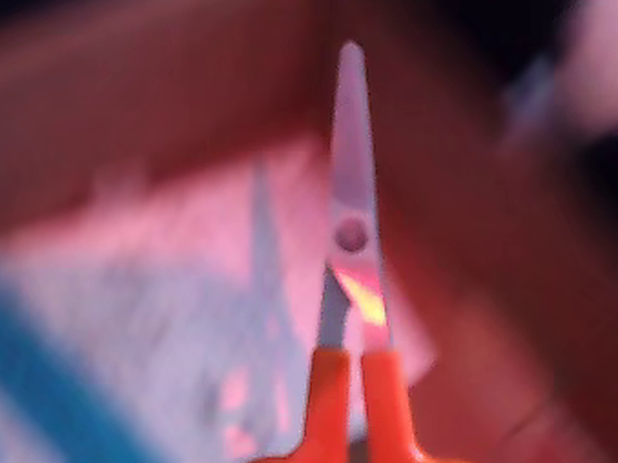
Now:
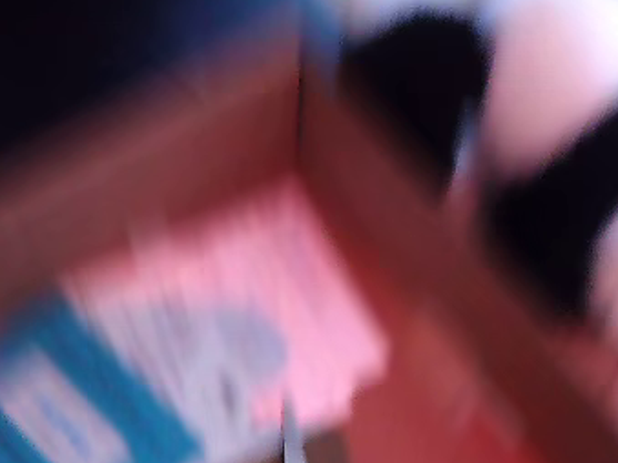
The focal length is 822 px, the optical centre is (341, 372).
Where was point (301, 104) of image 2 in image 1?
[331, 9]
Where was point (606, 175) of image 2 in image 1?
out of view
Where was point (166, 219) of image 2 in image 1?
[134, 157]
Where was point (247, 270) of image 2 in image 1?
[240, 235]
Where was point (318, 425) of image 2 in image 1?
hidden
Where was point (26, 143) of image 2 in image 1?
out of view
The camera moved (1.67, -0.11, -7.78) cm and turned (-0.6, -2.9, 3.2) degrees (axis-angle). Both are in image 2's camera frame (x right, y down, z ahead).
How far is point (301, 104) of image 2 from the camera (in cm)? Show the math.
Match in image 1: (331, 9)
Lens distortion: small
Without the rotation = (331, 9) rotated by (0.6, 2.9, -3.2) degrees = (352, -1)
Disparity in y = -1 − 104 = -105 px
Pixels from centre = -1 − 372 = -373 px
Depth = (focal length × move down − pixels from centre × move ahead) / disparity = (822 × (-0.11) − (-373) × (-7.78)) / (-105) = (-90.42 − 2901.94) / (-105) = -2992.36 / (-105) = 28.5 cm
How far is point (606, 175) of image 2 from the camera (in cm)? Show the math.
Match in image 1: out of view, so can't triangulate
Estimated depth ≈ 26.8 cm
